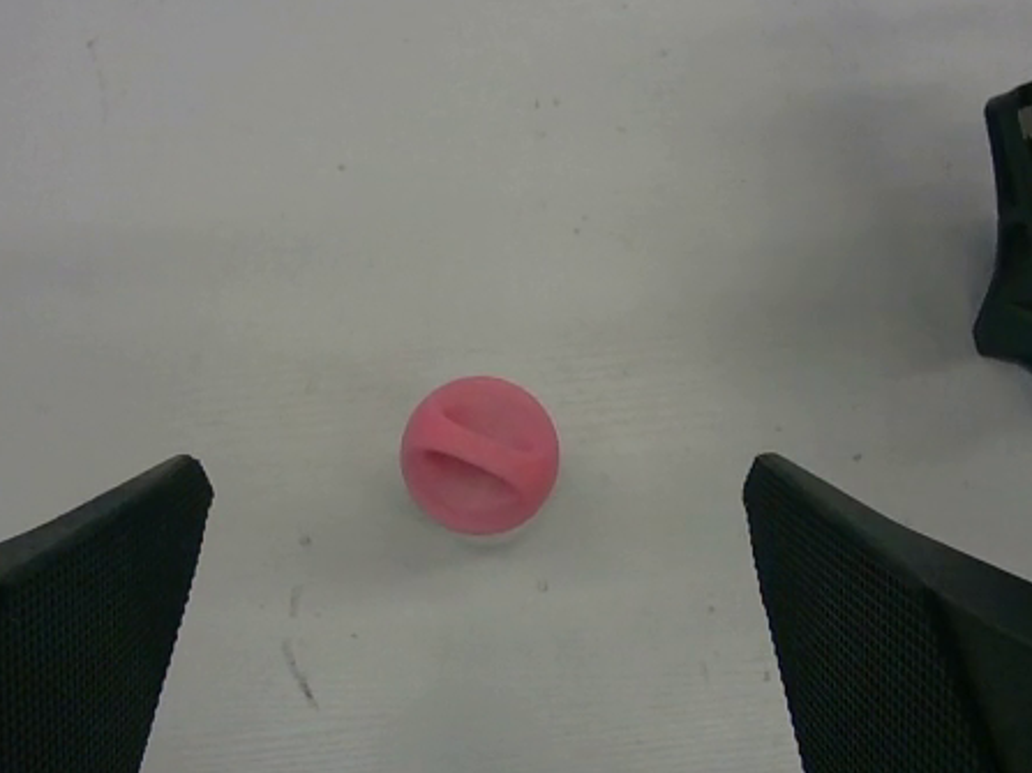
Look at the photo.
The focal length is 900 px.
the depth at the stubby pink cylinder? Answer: 0.220 meters.
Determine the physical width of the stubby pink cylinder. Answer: 0.040 meters.
